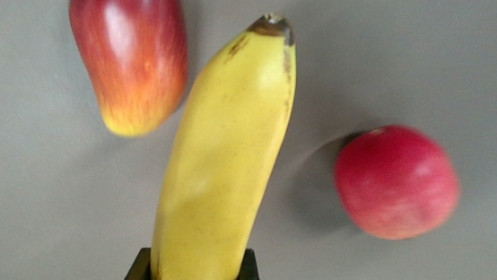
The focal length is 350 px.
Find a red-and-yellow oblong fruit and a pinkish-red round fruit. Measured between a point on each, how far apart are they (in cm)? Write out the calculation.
Red-and-yellow oblong fruit: at (129, 32), depth ≈ 19.2 cm
Pinkish-red round fruit: at (396, 183), depth ≈ 21.9 cm
Difference in the image plane ≈ 18.4 cm
Depth difference = 21.9 - 19.2 = 2.7 cm
Straight-line distance = √(difference in the image plane² + depth difference²) = √(18.4² + 2.7²) = 18.6 cm
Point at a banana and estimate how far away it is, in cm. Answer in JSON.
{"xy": [223, 170], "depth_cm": 12.0}
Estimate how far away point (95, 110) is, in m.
0.263
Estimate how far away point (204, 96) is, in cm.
11.9
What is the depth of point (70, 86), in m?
0.257
